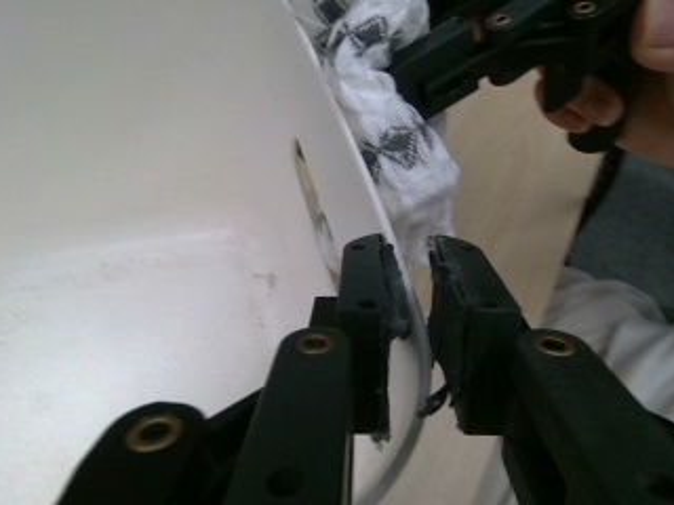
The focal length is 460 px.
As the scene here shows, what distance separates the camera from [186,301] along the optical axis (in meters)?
0.261

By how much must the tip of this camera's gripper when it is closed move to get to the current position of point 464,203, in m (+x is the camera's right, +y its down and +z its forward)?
(0.070, -0.042, 0.198)

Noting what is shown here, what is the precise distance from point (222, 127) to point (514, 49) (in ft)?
0.488

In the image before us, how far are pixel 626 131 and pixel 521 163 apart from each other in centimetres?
13.5

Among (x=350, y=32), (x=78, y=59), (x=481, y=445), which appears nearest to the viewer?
(x=350, y=32)

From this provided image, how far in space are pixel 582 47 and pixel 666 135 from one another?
9.6cm

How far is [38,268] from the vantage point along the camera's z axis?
27.0 cm

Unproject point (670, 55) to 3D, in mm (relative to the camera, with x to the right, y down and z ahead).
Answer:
(99, -59, 128)

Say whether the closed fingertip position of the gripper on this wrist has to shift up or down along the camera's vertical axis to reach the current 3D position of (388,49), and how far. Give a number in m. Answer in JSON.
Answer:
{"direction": "up", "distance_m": 0.069}

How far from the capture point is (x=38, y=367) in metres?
0.247

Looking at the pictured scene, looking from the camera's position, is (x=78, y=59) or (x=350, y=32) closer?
(x=350, y=32)

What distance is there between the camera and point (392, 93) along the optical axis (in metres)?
0.133

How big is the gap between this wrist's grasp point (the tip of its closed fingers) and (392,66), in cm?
6.7

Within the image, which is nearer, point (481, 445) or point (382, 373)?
point (382, 373)

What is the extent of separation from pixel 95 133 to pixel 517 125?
11.66 inches

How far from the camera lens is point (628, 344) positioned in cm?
27.1

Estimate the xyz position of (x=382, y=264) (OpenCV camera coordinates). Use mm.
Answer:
(10, 2, 96)

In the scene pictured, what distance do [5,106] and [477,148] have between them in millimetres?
283

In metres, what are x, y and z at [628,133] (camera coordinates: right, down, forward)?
(0.136, -0.055, 0.202)

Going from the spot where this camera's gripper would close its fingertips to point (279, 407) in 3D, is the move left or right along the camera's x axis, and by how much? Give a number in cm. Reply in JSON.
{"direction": "left", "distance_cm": 2.5}

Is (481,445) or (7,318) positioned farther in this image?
(7,318)

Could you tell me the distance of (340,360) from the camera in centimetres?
6.7

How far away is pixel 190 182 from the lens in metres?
0.261

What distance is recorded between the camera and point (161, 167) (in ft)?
0.833

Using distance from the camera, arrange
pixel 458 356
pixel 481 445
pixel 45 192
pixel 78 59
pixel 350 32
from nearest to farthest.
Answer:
1. pixel 458 356
2. pixel 350 32
3. pixel 78 59
4. pixel 481 445
5. pixel 45 192

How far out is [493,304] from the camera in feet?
0.254
